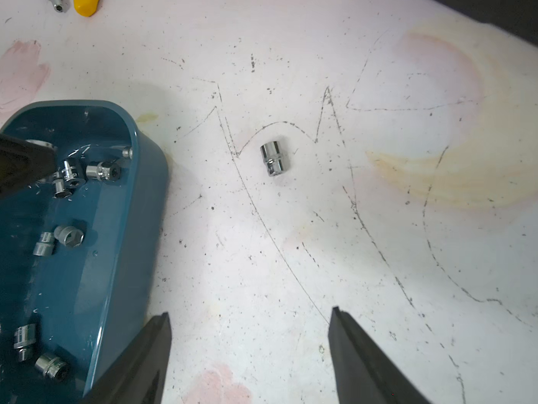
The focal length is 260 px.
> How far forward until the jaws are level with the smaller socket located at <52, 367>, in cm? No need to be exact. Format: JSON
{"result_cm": 7}
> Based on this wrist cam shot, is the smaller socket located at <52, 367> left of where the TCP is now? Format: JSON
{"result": true}
